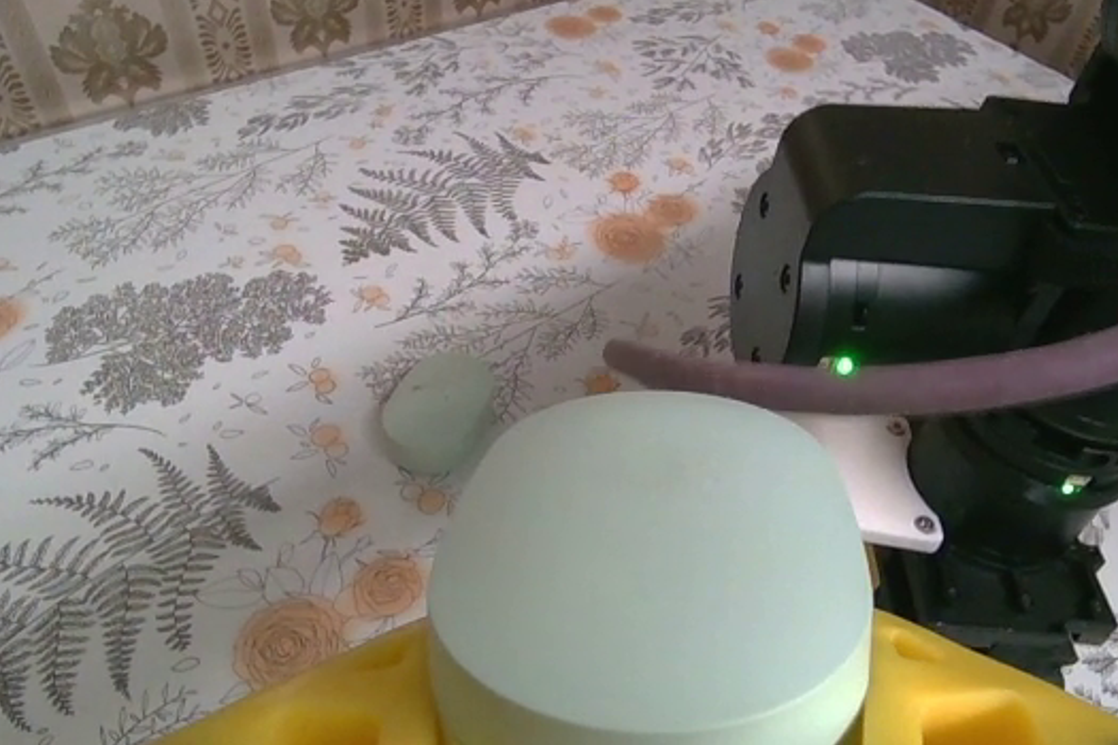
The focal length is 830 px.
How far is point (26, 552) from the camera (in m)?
0.326
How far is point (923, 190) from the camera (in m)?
0.170
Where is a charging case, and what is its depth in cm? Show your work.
Pixel: (652, 597)
Edge pixels: (433, 630), (869, 630)
Size in the image = 869 - 433 = 436 px
Physical size ≈ 3.4 cm
Distance = focal length × physical size / size in the image = 830 × 3.4 / 436 = 6.5 cm
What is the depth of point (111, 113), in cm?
55.3
